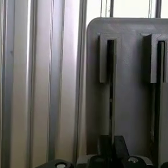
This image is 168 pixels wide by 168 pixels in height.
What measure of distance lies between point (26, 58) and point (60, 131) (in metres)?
0.066

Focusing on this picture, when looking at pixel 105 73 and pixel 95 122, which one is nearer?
pixel 105 73

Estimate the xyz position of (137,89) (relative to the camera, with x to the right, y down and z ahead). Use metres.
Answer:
(0.043, 0.004, 0.186)

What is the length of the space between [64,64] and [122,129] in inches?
2.80

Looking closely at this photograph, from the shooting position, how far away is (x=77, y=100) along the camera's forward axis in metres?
0.196

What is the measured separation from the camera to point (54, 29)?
193mm

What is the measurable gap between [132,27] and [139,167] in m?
0.114

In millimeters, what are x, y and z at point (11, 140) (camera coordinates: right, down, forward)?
(-61, 47, 199)

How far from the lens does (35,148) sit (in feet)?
0.654

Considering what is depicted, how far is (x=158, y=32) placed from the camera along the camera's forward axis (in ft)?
0.596

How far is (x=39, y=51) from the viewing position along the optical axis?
0.193m

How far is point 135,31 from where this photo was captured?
0.597 ft

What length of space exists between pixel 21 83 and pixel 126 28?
0.319 feet

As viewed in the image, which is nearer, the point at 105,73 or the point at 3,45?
the point at 105,73

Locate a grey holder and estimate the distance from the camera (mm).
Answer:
(134, 103), 187 mm

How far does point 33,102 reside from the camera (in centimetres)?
19.7

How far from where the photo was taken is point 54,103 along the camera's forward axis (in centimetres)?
19.8

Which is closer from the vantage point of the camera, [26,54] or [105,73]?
[105,73]
